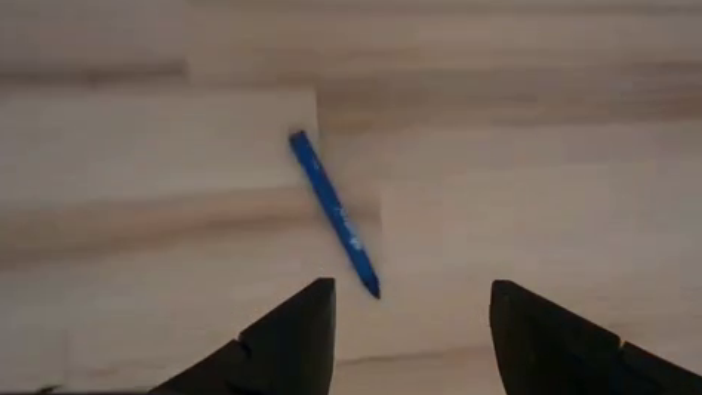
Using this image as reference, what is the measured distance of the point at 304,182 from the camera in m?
0.22

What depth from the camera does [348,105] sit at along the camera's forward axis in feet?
0.71

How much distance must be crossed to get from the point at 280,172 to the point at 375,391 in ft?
0.43

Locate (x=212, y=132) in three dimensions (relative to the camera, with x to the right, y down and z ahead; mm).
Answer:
(-59, -28, 211)

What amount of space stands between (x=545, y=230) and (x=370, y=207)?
0.09 metres

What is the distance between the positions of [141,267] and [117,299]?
0.02 metres

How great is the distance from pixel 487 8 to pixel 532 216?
0.10 m

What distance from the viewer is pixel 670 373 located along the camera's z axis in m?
0.06

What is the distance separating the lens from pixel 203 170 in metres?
0.21

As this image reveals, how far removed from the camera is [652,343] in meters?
0.27

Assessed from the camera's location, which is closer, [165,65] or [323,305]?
[323,305]

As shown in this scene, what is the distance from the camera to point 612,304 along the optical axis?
259 millimetres

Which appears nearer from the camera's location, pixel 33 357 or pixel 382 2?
pixel 382 2

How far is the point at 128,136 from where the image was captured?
0.21m

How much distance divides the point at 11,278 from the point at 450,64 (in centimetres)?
21.8

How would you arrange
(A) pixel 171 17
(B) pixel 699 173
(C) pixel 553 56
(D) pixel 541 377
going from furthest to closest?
(B) pixel 699 173
(C) pixel 553 56
(A) pixel 171 17
(D) pixel 541 377

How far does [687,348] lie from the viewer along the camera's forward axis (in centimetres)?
27.4

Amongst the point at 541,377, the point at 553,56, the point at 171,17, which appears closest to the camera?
the point at 541,377

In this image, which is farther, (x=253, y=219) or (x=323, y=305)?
(x=253, y=219)

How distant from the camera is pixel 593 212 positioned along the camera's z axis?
9.58 inches

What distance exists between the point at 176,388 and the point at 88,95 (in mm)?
178

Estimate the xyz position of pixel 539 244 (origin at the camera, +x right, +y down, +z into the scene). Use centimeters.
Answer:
(9.9, 2.5, 24.4)

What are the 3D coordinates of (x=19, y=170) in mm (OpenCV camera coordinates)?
(-138, -11, 206)
